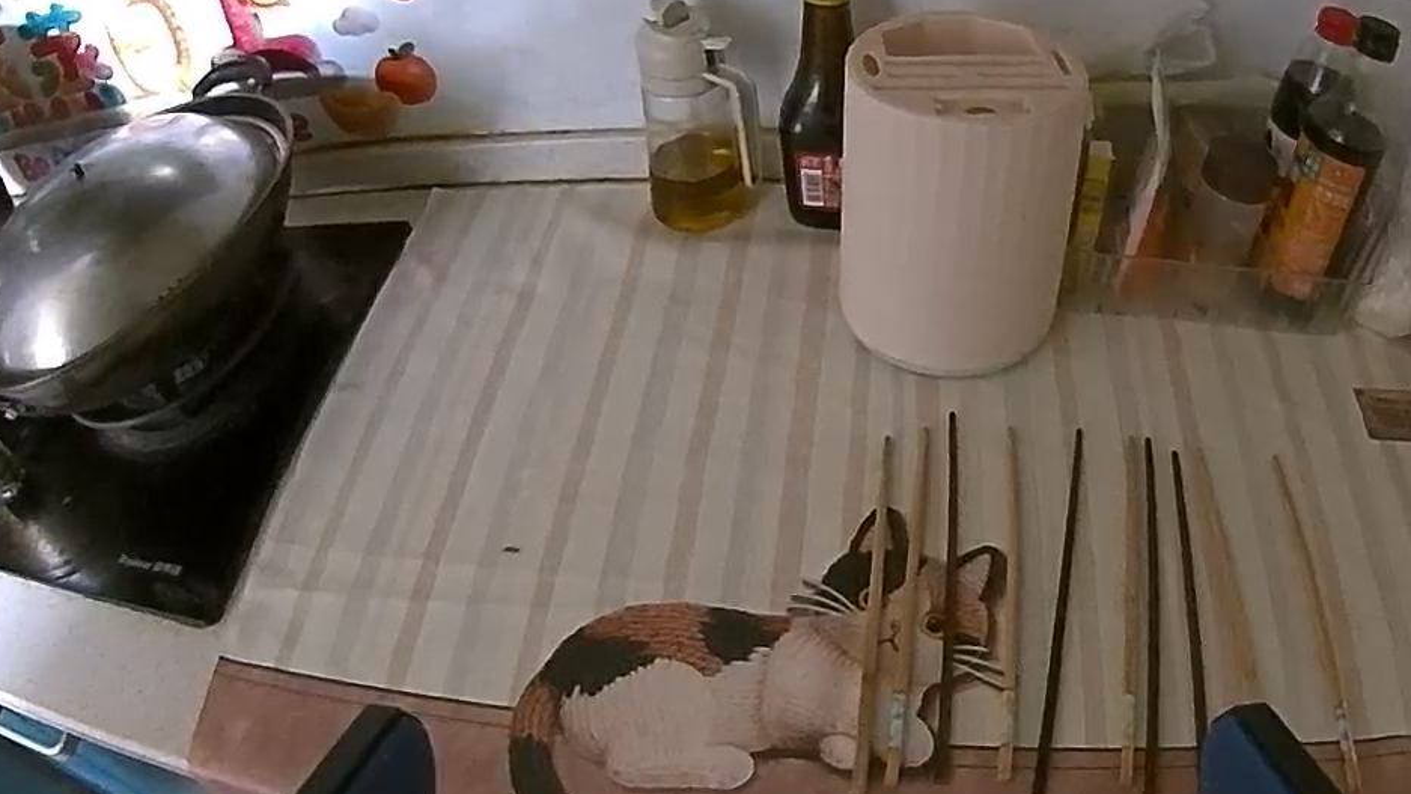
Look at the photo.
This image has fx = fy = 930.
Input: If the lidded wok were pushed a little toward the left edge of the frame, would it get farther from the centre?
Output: Yes
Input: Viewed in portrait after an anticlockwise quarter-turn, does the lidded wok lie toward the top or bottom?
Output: Bottom
